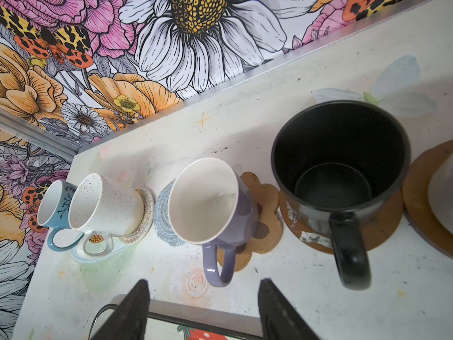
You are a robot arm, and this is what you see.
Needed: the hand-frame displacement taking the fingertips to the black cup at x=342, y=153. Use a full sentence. In the end effector's own frame, reaching the black cup at x=342, y=153 takes a move of 0.141 m right, 0.024 m up and 0.119 m forward.
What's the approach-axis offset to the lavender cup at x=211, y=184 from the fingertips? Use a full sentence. In the pointing direction, the distance still to close between the jaws and the lavender cup at x=211, y=184 is 0.163 m.
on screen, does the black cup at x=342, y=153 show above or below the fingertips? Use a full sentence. The black cup at x=342, y=153 appears above the fingertips in the 2D image.
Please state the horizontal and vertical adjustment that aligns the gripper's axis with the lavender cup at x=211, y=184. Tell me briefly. It's 0.014 m right and 0.031 m down.
